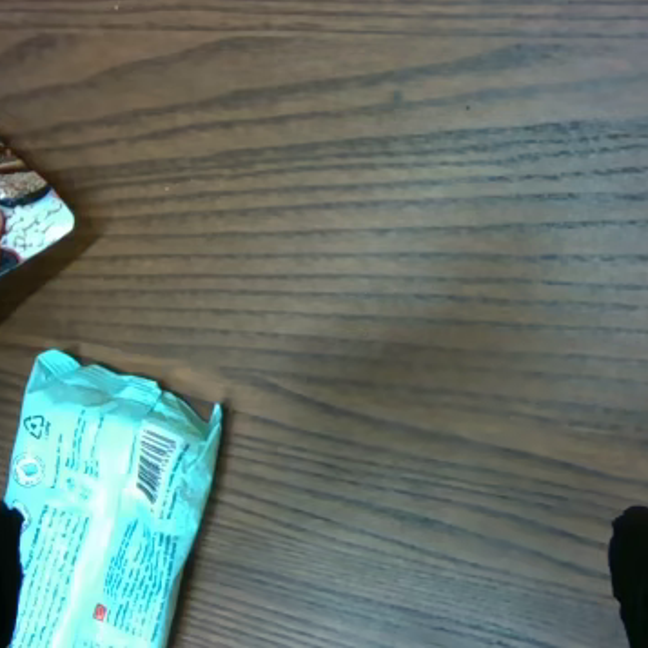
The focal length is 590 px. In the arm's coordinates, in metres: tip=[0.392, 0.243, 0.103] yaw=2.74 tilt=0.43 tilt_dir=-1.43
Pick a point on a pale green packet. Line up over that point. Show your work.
Pale green packet: at (111, 465)
Spot straight below the gripper: (405, 401)
Error right in the image ~ -0.101 m
Error up in the image ~ -0.025 m
Image right, in the arm's axes = (cos(yaw), sin(yaw)) = (cos(2.74), sin(2.74)) = (-0.920, 0.391)
Image up, in the arm's axes = (-sin(yaw), cos(yaw)) = (-0.391, -0.920)
Move = error right * image right + error up * image up = -0.101 * (-0.920, 0.391) + (-0.025) * (-0.391, -0.920) = (0.103, -0.016) m
Target = tip + move = (0.392, 0.243) + (0.103, -0.016) = (0.495, 0.227) m
Length of the move = sqrt(0.103**2 + (-0.016)**2) = 0.104 m
Lined up before the move (within 0.02 m)? 0.104 >= 0.02, so no
